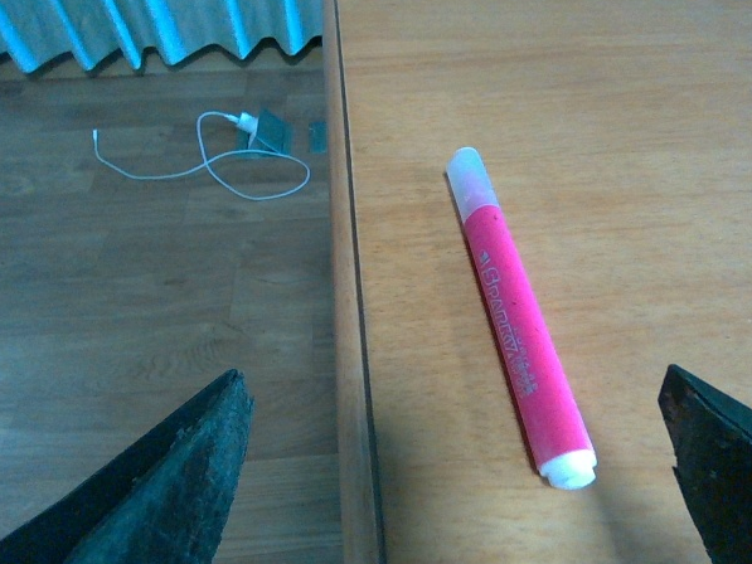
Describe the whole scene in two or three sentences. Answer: A pink marker with pale ends lies on a wooden tabletop, with dark gripper fingers showing at the lower edges of the view. To the left, past the table edge, a white cable is plugged in on a grey wood-look floor. The bottom of a blue curtain hangs at the top left.
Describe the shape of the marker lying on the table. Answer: The marker is a long, thin cylinder.
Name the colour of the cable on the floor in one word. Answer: White
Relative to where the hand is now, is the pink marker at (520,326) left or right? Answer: That's right.
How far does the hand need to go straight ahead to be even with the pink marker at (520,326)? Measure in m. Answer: Roughly 0.051 metres ahead of the tips.
